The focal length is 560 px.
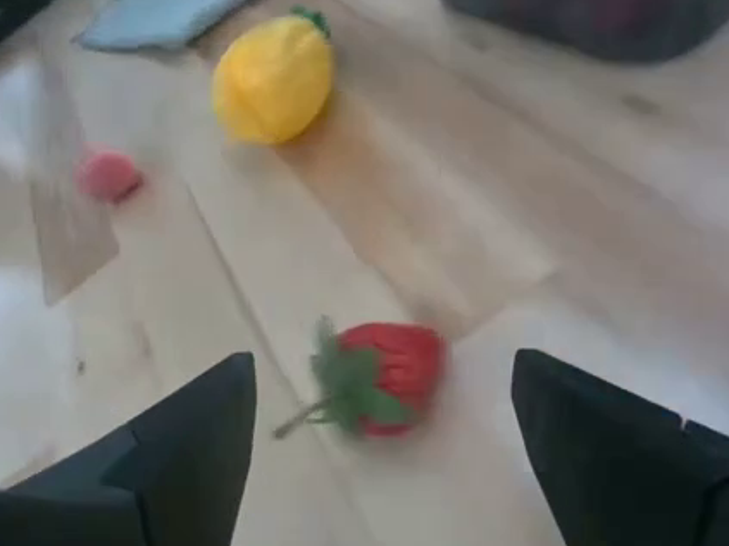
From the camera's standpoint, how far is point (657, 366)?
0.145m

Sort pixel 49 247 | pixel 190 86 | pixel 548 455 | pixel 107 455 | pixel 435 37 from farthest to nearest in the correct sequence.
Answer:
pixel 190 86
pixel 49 247
pixel 435 37
pixel 548 455
pixel 107 455

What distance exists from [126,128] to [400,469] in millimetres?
264

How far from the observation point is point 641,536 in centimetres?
7.2

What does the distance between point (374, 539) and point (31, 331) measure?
19.9cm

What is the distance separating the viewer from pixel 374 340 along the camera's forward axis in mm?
163

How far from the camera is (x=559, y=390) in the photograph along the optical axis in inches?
3.55

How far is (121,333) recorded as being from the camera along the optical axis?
23.1cm

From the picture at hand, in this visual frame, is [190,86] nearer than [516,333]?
No

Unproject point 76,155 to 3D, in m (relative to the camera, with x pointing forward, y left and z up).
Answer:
(0.330, 0.174, 0.071)

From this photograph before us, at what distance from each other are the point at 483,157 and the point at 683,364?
95 mm

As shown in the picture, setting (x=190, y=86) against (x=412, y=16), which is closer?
(x=412, y=16)

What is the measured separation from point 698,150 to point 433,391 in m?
0.107

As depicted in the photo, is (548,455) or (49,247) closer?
(548,455)

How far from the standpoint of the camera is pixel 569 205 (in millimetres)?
180

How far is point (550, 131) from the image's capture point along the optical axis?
198 mm

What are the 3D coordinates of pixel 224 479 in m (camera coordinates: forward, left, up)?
(0.083, 0.021, -0.031)

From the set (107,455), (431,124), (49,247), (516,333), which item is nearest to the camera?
(107,455)

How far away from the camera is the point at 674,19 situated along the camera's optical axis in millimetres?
188

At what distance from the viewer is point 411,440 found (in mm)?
159

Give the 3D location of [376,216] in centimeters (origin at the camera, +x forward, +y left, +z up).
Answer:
(20.9, -0.4, 2.1)

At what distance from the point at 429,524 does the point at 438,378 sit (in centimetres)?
4.0

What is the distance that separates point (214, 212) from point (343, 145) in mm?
65
